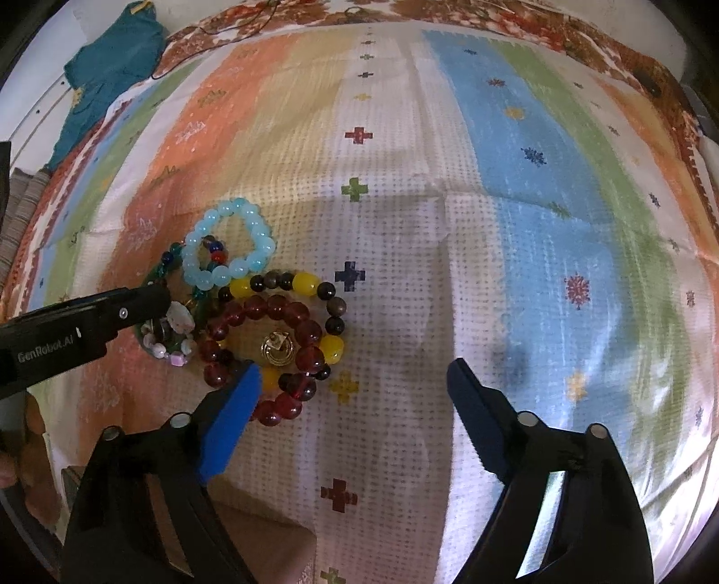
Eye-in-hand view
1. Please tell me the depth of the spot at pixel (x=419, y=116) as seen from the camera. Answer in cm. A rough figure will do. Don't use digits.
Nineteen centimetres
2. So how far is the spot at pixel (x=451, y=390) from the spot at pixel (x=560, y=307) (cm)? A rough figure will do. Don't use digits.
Nine centimetres
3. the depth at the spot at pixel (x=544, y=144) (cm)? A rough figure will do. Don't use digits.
Seventeen centimetres
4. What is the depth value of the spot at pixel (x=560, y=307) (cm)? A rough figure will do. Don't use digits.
Thirteen centimetres
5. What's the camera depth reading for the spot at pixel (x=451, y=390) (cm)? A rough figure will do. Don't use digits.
Ten centimetres
